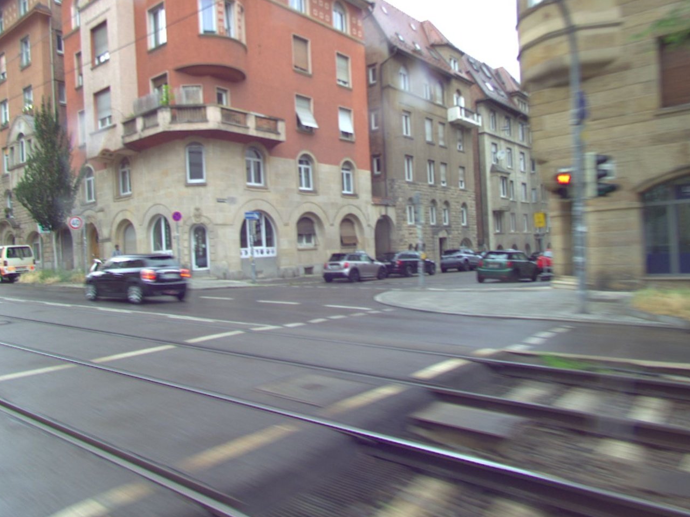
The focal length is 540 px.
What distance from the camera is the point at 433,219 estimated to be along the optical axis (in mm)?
44527

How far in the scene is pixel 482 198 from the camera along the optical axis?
53.3 metres

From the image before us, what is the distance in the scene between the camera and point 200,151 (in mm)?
25331

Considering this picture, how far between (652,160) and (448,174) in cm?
3272

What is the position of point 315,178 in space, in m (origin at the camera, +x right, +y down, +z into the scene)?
(-1.76, -4.60, 31.71)

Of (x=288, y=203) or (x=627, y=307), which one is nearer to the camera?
(x=627, y=307)

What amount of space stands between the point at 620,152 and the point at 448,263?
2268 cm

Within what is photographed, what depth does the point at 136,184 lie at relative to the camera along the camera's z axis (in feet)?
88.8

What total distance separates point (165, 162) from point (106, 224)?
627 cm

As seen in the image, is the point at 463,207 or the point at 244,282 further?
the point at 463,207

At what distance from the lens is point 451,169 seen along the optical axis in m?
46.9

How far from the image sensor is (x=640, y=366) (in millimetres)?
14286

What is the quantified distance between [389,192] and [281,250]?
1275 cm

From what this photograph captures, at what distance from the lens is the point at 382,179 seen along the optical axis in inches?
1553

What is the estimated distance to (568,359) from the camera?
1611 centimetres

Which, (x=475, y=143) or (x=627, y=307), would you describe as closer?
(x=627, y=307)

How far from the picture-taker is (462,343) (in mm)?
8257

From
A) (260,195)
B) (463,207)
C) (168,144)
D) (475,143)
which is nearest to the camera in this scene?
(168,144)

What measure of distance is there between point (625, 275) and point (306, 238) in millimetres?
19699

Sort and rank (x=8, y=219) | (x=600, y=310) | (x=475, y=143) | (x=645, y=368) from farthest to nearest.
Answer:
(x=475, y=143), (x=8, y=219), (x=645, y=368), (x=600, y=310)

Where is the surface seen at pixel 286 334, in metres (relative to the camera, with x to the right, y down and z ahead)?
(-0.99, 1.25, 9.05)

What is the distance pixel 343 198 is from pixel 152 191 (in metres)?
12.2

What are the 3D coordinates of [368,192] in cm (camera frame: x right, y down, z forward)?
(148, -428, 3616)
